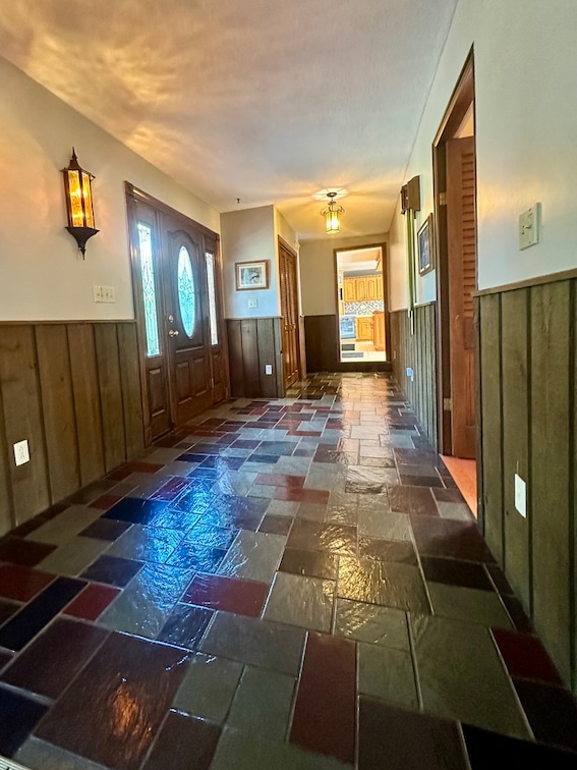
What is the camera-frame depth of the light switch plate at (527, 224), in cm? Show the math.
Opposite edges: (529, 207), (528, 248)
Real size across the line of sight ≈ 12.4 cm
Size in pixels = sqrt((529 - 528)^2 + (248 - 207)^2) = 41 px
Focal length ≈ 360 px
Depth = focal length * real size / size in pixels = 360 * 12.4 / 41 = 108.9 cm
